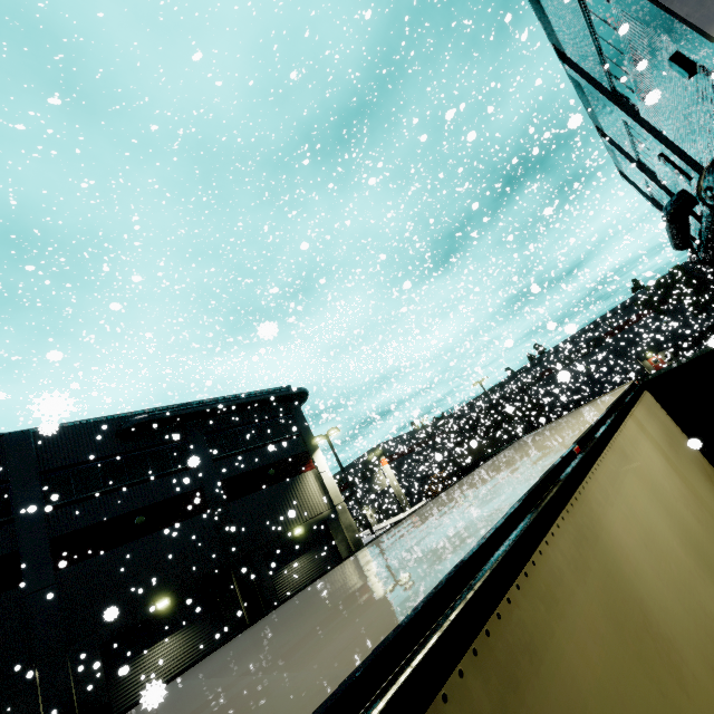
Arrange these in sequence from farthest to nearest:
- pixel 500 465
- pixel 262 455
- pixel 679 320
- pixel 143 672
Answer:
1. pixel 679 320
2. pixel 262 455
3. pixel 143 672
4. pixel 500 465

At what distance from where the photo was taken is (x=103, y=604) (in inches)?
634

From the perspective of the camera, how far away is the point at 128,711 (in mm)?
2564

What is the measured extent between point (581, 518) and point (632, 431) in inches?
107

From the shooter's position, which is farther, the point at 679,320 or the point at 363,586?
the point at 679,320

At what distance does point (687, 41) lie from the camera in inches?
251

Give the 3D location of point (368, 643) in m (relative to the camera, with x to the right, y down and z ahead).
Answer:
(0.05, 1.13, 1.41)

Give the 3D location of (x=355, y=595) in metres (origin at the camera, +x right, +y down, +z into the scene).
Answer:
(-0.01, 1.53, 2.29)

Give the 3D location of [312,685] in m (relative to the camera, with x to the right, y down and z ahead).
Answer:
(-0.16, 1.21, 1.31)

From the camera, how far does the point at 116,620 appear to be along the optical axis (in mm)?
15859

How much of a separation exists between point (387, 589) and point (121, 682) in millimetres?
21038

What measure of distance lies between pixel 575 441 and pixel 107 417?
23.8m

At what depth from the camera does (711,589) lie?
10.2ft

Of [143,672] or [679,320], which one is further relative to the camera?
[679,320]

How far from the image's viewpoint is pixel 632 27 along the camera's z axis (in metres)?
8.15

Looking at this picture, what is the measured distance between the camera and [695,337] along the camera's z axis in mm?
47812

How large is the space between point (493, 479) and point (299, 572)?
22.2 meters

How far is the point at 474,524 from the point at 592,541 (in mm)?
840

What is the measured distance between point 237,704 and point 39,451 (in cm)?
2270

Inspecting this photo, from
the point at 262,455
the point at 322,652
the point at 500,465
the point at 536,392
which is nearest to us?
the point at 322,652

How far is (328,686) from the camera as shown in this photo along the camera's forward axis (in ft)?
4.05

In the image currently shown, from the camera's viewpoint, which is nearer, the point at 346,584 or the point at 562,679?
the point at 562,679

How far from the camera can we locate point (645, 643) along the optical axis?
2129 millimetres
